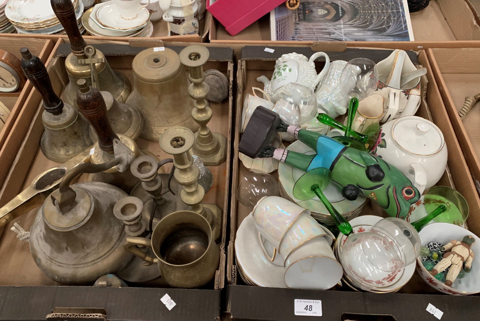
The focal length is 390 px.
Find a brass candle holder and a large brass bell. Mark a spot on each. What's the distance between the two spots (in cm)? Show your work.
Brass candle holder: at (202, 109), depth ≈ 68.3 cm
Large brass bell: at (55, 115), depth ≈ 69.2 cm
Difference across the image ≈ 26.1 cm
Depth difference = 69.2 - 68.3 = 0.9 cm
Distance = sqrt(difference across the image^2 + depth difference^2) = sqrt(26.1^2 + 0.9^2) = 26.1 cm
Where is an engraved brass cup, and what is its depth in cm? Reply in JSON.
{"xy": [180, 249], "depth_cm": 61.3}
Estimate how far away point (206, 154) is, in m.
0.789
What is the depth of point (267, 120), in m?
0.664
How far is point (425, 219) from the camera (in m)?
0.636
